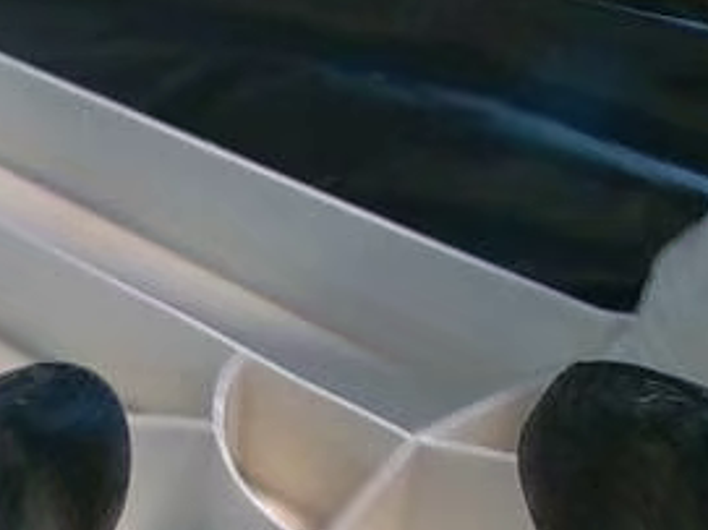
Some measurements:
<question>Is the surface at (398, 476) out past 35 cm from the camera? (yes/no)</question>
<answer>No.</answer>
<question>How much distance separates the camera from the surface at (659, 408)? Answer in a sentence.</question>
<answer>Seen from the camera, the surface at (659, 408) lies at a depth of 8 cm.</answer>
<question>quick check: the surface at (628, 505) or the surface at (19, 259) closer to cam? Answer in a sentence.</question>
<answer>Of the surface at (628, 505) and the surface at (19, 259), the one in front from the camera's view is the surface at (628, 505).</answer>
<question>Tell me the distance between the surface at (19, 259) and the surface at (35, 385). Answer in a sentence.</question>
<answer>The surface at (19, 259) and the surface at (35, 385) are 12 cm apart.</answer>
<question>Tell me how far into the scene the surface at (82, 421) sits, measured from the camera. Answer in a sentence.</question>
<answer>From the look of it, the surface at (82, 421) is 9 cm from the camera.</answer>
